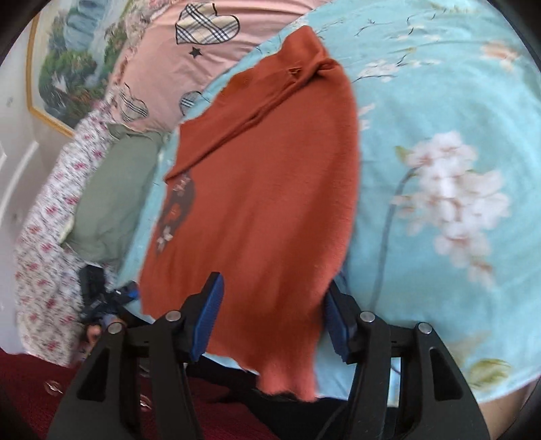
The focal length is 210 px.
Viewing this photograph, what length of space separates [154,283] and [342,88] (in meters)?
0.395

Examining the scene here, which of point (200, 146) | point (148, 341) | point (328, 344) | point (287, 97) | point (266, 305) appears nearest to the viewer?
point (148, 341)

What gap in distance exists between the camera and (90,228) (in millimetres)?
565

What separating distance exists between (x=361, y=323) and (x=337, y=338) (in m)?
0.013

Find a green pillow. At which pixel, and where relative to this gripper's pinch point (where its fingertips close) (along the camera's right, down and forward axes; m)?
[112, 190], offset (-0.604, -0.166, 0.503)

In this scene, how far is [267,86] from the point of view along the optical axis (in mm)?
330

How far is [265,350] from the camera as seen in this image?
0.110m

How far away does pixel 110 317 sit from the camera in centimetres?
31.5

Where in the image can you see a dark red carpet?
(34,389)

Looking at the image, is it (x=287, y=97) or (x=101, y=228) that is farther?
(x=101, y=228)

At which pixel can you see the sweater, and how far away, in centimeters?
(271, 186), 17.3 centimeters

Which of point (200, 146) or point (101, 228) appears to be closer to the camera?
point (200, 146)

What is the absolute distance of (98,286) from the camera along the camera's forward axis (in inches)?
13.05

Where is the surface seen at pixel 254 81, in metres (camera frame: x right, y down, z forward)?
(-0.029, -0.301, 0.366)

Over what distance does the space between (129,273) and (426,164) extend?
2.336 ft

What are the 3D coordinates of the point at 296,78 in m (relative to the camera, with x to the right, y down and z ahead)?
(0.042, -0.213, 0.251)

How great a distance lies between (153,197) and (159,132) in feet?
1.128

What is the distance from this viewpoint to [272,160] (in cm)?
19.9

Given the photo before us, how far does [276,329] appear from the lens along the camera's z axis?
110 millimetres

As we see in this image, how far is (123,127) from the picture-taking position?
74.4cm
